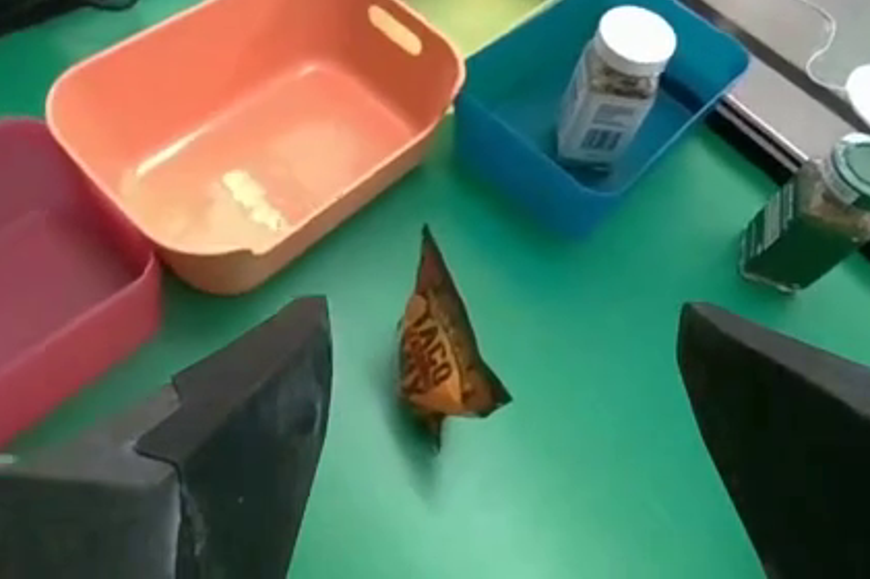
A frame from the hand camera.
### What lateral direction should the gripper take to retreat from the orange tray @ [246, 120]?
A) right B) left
A)

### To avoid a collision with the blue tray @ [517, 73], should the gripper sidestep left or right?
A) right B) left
B)

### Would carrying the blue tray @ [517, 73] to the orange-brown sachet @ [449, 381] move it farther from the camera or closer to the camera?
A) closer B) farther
A)

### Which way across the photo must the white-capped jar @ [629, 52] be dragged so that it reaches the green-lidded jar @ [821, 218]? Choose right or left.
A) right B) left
A)

